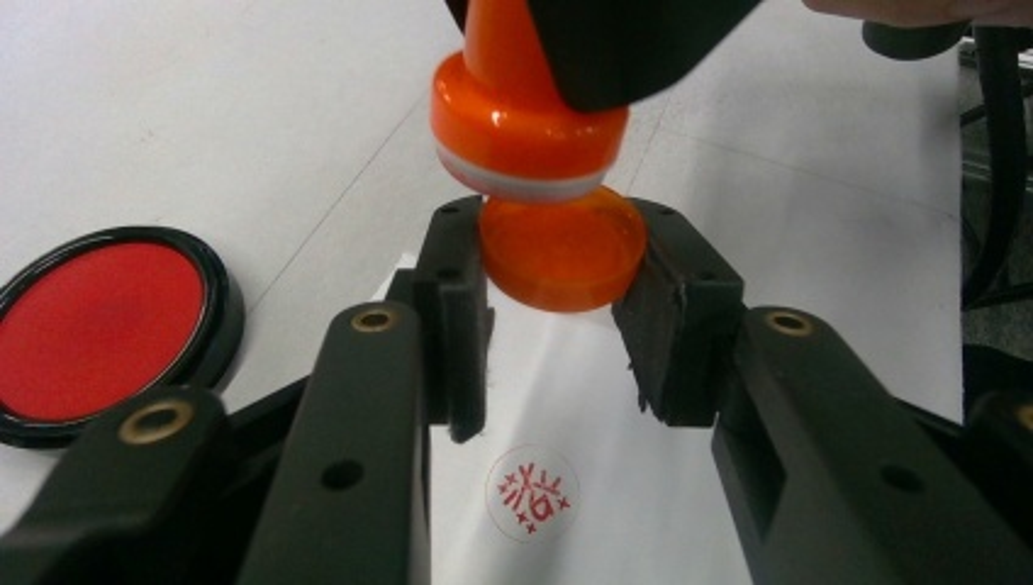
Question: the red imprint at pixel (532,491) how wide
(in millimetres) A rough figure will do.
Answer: 23 millimeters.

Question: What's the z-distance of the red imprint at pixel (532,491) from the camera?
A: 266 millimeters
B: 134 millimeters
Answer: B

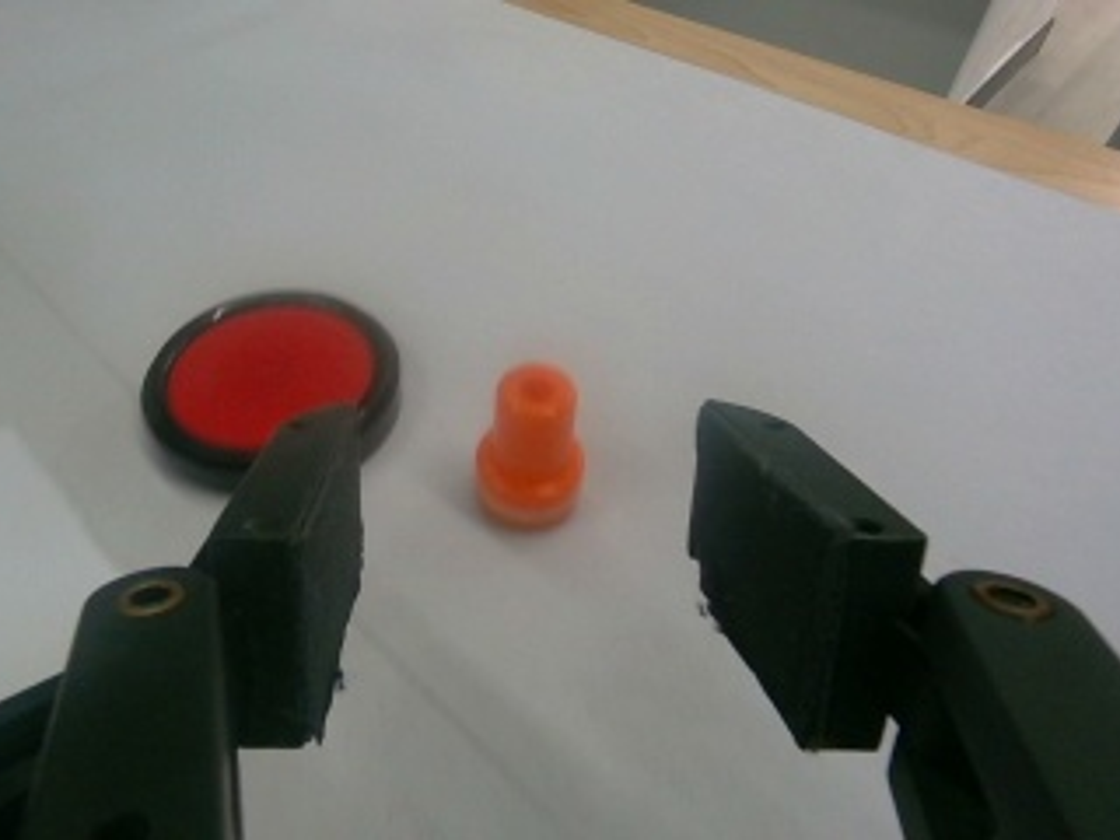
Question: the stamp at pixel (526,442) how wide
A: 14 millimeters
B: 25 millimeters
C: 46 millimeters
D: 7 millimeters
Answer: B

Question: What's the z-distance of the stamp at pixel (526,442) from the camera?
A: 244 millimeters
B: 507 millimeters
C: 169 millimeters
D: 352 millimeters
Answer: C

